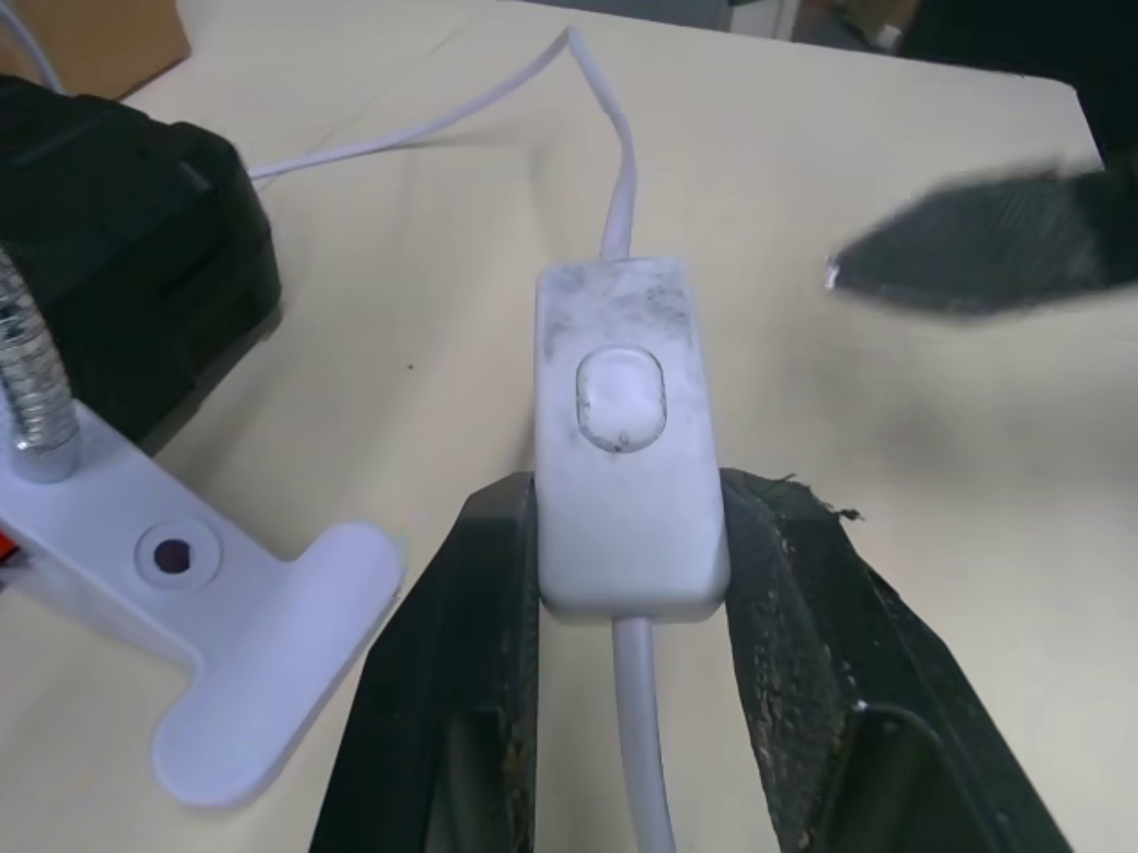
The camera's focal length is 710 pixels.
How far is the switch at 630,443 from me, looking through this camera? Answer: 9.1 centimetres
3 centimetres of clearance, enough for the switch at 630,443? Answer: Yep
